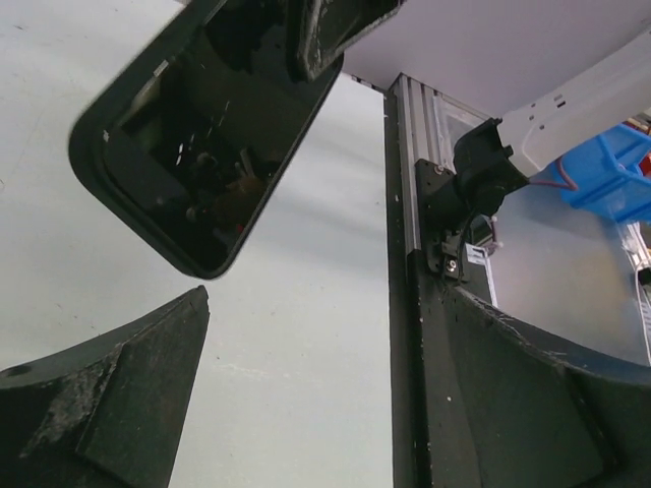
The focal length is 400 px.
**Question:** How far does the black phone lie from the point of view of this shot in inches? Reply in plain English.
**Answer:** Estimated at 5.4 in.

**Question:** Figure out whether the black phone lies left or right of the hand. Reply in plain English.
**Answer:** Pretty sure it's left.

